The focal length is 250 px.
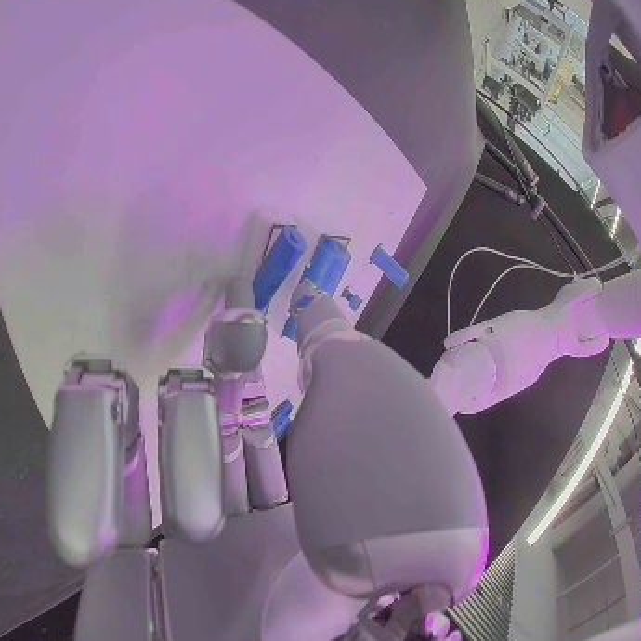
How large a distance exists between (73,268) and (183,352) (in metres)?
0.074

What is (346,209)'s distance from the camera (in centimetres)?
18.3

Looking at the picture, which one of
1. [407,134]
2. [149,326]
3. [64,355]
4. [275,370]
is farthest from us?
[275,370]

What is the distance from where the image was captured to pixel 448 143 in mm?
294

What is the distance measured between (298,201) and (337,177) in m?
0.035

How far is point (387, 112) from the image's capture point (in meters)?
0.157

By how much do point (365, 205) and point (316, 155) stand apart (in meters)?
0.083

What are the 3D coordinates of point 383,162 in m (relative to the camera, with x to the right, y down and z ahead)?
(0.053, -0.103, 0.190)

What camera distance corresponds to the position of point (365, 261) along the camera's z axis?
0.883 feet

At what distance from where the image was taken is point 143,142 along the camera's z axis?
6.1 centimetres

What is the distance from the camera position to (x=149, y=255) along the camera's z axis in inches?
3.27

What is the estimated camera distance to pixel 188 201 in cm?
8.6

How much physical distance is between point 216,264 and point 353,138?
105 millimetres

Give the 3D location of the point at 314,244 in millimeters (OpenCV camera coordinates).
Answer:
(-3, -36, 148)

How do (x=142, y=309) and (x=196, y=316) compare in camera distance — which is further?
(x=196, y=316)

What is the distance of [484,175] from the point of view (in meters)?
0.605

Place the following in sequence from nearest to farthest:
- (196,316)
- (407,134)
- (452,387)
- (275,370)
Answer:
(196,316) → (407,134) → (275,370) → (452,387)

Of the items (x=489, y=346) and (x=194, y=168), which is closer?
(x=194, y=168)

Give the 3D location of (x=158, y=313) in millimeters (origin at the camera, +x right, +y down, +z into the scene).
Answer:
(-74, -4, 100)

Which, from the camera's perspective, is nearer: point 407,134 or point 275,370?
point 407,134

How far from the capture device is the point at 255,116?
0.089m

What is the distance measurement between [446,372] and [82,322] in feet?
1.321

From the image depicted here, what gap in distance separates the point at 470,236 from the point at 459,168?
0.278m
